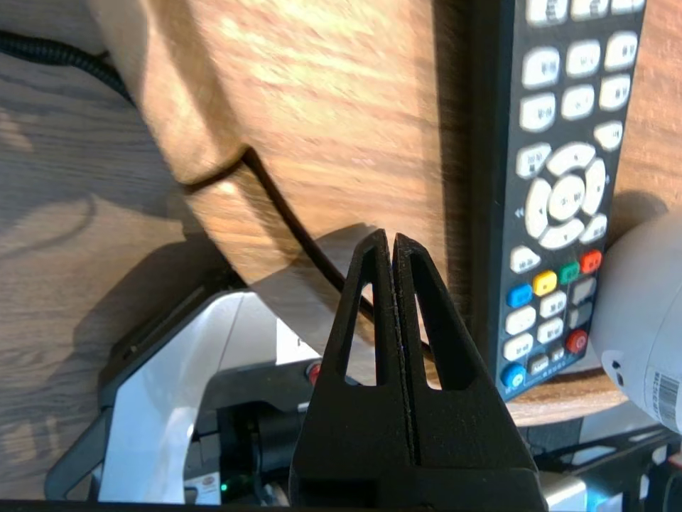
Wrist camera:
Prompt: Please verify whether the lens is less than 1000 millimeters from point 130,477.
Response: Yes.

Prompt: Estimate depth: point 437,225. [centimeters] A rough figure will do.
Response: I'd say 14 centimeters.

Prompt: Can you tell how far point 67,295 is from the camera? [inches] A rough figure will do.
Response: Maybe 26 inches.

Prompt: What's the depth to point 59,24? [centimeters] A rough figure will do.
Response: 57 centimeters from the camera.

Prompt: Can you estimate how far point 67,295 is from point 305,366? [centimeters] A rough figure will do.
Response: About 36 centimeters.

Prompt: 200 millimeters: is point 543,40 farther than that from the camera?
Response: No.

